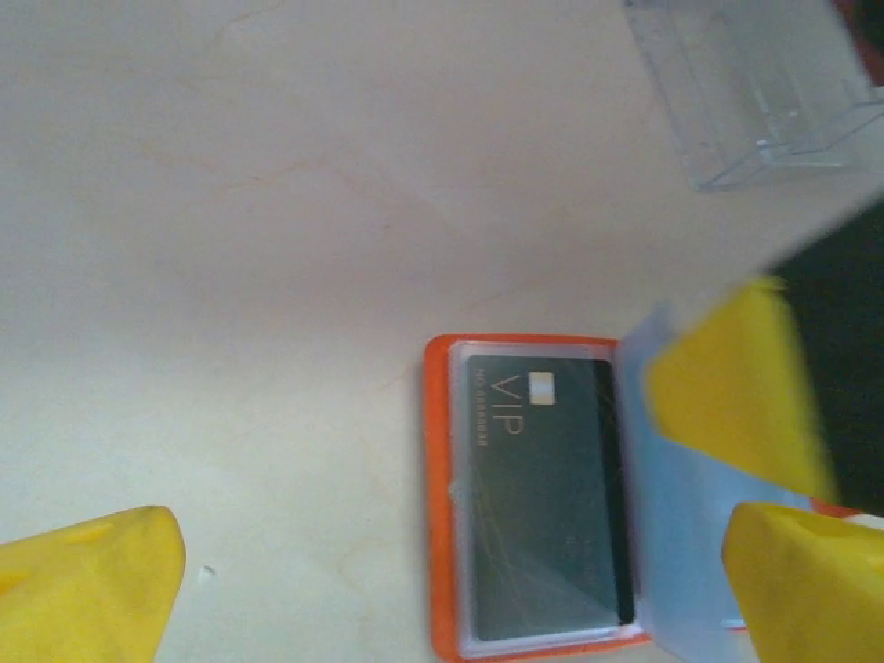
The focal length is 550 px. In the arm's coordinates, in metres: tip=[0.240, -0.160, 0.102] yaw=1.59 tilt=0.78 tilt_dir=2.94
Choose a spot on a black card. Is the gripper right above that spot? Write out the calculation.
Black card: at (546, 513)
Spot straight below the gripper: (395, 519)
Error right in the image: about 0.047 m
Error up in the image: about 0.001 m
Image right, in the arm's axes = (cos(yaw), sin(yaw)) = (cos(1.59), sin(1.59)) = (-0.019, 1.000)
Image up, in the arm's axes = (-sin(yaw), cos(yaw)) = (-1.000, -0.019)
Move = error right * image right + error up * image up = 0.047 * (-0.019, 1.000) + 0.001 * (-1.000, -0.019) = (-0.002, 0.047) m
Goal = tip + move = (0.240, -0.160) + (-0.002, 0.047) = (0.238, -0.113) m
Length of the move = sqrt((-0.002)^2 + 0.047^2) = 0.047 m
Lined up (within 0.02 m)? 0.047 >= 0.02, so no
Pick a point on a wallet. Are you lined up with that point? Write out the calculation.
Wallet: at (439, 484)
Spot straight below the gripper: (395, 519)
Error right in the image: about 0.014 m
Error up in the image: about 0.011 m
Image right, in the arm's axes = (cos(yaw), sin(yaw)) = (cos(1.59), sin(1.59)) = (-0.019, 1.000)
Image up, in the arm's axes = (-sin(yaw), cos(yaw)) = (-1.000, -0.019)
Move = error right * image right + error up * image up = 0.014 * (-0.019, 1.000) + 0.011 * (-1.000, -0.019) = (-0.011, 0.014) m
Goal = tip + move = (0.240, -0.160) + (-0.011, 0.014) = (0.229, -0.146) m
Length of the move = sqrt((-0.011)^2 + 0.014^2) = 0.018 m
Lined up (within 0.02 m)? 0.018 < 0.02, so yes
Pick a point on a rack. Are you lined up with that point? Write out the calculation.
Rack: at (760, 97)
Spot straight below the gripper: (395, 519)
Error right in the image: about 0.171 m
Error up in the image: about 0.186 m
Image right, in the arm's axes = (cos(yaw), sin(yaw)) = (cos(1.59), sin(1.59)) = (-0.019, 1.000)
Image up, in the arm's axes = (-sin(yaw), cos(yaw)) = (-1.000, -0.019)
Move = error right * image right + error up * image up = 0.171 * (-0.019, 1.000) + 0.186 * (-1.000, -0.019) = (-0.189, 0.167) m
Goal = tip + move = (0.240, -0.160) + (-0.189, 0.167) = (0.051, 0.007) m
Length of the move = sqrt((-0.189)^2 + 0.167^2) = 0.252 m
Lined up (within 0.02 m)? 0.252 >= 0.02, so no
